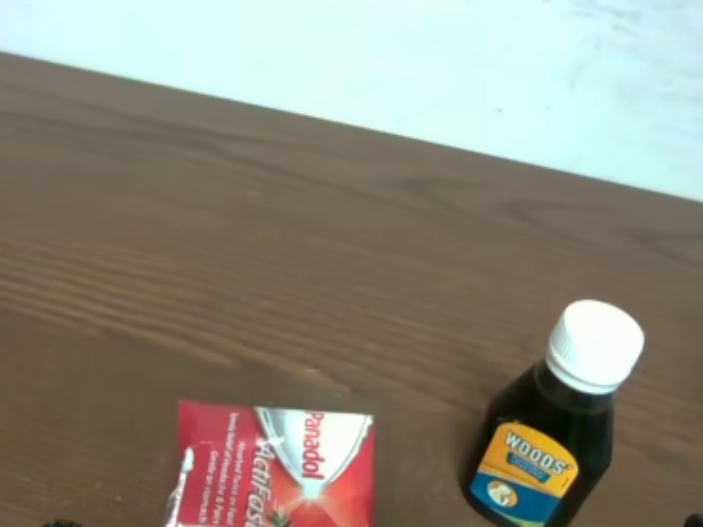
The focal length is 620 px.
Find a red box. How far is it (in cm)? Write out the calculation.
Pixel: (270, 508)
Edge pixels: (173, 494), (372, 504)
Apparent size = sqrt((372 - 173)^2 + (504 - 494)^2) = 199 px
Physical size: about 7.6 cm
Depth = focal length * physical size / apparent size = 620 * 7.6 / 199 = 23.7 cm
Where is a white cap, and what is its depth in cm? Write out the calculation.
Pixel: (597, 340)
Edge pixels: (573, 388), (613, 308)
Apparent size = sqrt((613 - 573)^2 + (388 - 308)^2) = 89 px
Physical size: about 3.3 cm
Depth = focal length * physical size / apparent size = 620 * 3.3 / 89 = 23.0 cm
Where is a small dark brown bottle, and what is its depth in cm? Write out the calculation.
Pixel: (542, 455)
Edge pixels: (511, 384), (610, 454)
Apparent size = sqrt((610 - 511)^2 + (454 - 384)^2) = 121 px
Physical size: about 4.7 cm
Depth = focal length * physical size / apparent size = 620 * 4.7 / 121 = 24.1 cm
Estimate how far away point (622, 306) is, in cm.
43.2
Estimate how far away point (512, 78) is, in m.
0.546
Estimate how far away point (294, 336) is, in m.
0.358
